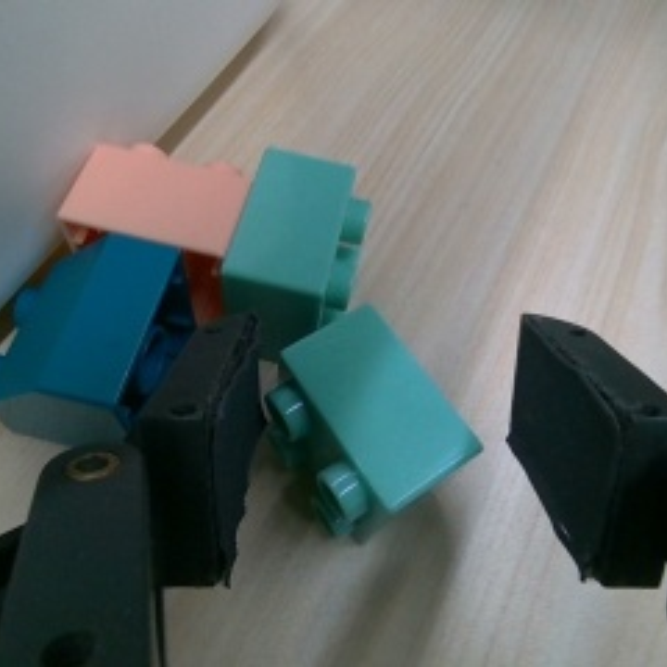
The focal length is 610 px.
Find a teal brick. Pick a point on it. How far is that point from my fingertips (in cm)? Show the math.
Where the fingertips would meet: at (389, 373), depth ≈ 11.4 cm
Teal brick: at (293, 259), depth ≈ 10.9 cm
Ahead = object depth - fingertip depth = 10.9 - 11.4 = -0.5 cm
Right of the fingertips ≈ -1.8 cm
Down from the fingertips ≈ -2.1 cm
Total distance = √(ahead² + right² + down²) = √((-0.5)² + (-1.8)² + (-2.1)²) = 2.8 cm
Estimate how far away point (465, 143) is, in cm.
17.3
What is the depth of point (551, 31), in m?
0.202
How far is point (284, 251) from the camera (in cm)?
11.0
